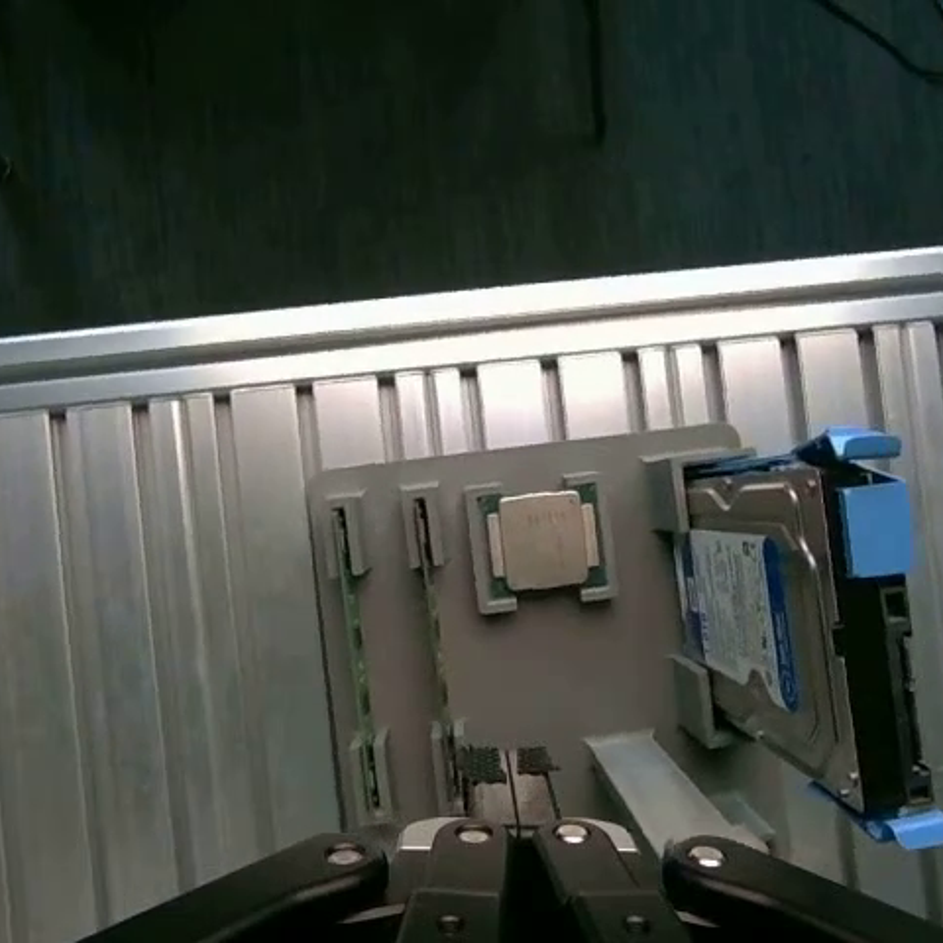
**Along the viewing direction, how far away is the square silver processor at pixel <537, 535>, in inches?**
13.9 inches.

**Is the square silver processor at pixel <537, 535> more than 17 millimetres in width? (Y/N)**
Y.

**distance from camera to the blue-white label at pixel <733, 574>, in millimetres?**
290 millimetres.

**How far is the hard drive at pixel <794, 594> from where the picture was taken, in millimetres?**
243 millimetres.

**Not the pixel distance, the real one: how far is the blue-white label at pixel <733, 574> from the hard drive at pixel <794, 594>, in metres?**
0.048 metres.

